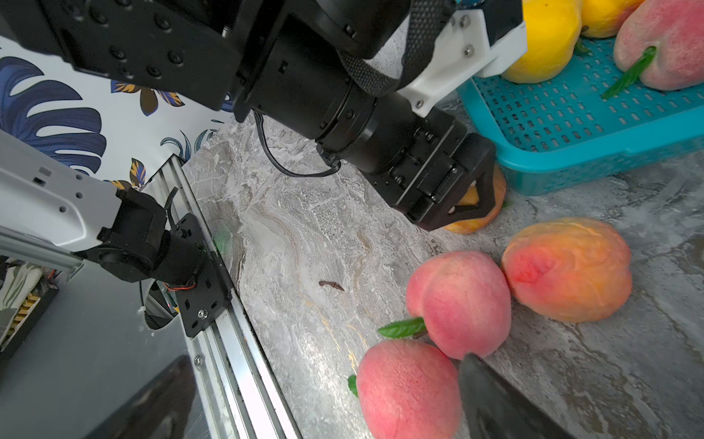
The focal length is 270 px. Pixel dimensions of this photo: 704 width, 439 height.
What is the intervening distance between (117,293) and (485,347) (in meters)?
0.56

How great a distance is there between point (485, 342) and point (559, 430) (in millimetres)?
132

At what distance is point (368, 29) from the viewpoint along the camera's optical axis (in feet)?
0.40

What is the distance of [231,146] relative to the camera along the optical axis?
50.4 centimetres

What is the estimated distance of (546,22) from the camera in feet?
0.88

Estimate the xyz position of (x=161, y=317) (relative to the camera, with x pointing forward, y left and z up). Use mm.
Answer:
(379, 285, -137)

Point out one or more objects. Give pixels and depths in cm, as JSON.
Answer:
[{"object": "orange peach", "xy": [472, 227], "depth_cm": 26.7}]

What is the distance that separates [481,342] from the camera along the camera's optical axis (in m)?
0.19

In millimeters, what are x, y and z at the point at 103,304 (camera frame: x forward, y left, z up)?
(436, 437, -139)

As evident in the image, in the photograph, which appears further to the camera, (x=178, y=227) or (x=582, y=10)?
(x=178, y=227)

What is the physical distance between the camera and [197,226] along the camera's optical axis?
1.406ft

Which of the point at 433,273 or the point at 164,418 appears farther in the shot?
the point at 433,273

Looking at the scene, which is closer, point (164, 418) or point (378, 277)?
point (164, 418)

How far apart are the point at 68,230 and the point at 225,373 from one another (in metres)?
0.21

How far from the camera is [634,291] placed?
0.731 feet

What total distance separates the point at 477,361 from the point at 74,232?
13.63 inches

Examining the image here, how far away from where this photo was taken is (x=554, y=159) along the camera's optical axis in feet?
0.59

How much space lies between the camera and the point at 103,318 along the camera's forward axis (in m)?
0.42
